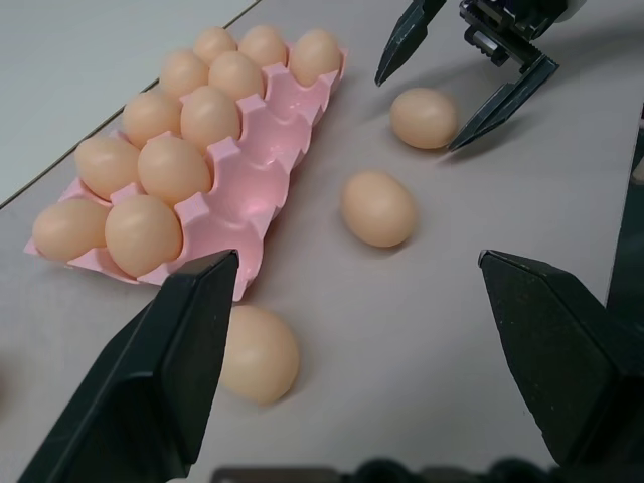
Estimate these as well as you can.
- Camera-to-point (x=303, y=54) range?
- 28.7 centimetres
- Along the viewing direction, how far away is point (x=26, y=438)?
- 18.7 centimetres
- Next: point (x=427, y=132) or point (x=525, y=318), which is closer to the camera?
- point (x=525, y=318)
- What distance is there between point (x=26, y=438) and point (x=427, y=132)?
- 27.2 centimetres
- Along the viewing direction, how far away is point (x=549, y=356)?
- 7.4 centimetres
